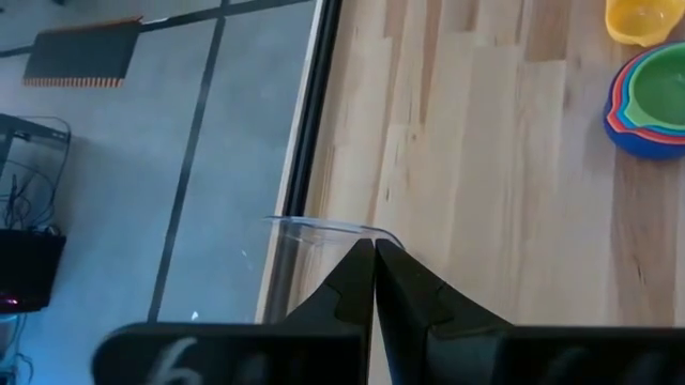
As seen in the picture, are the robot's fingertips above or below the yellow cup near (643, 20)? In the picture, the robot's fingertips are below the yellow cup near (643, 20).
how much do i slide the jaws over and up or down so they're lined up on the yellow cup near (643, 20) That's 26.1 centimetres to the right and 9.8 centimetres up.
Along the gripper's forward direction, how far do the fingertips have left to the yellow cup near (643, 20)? Around 25.3 centimetres to go.
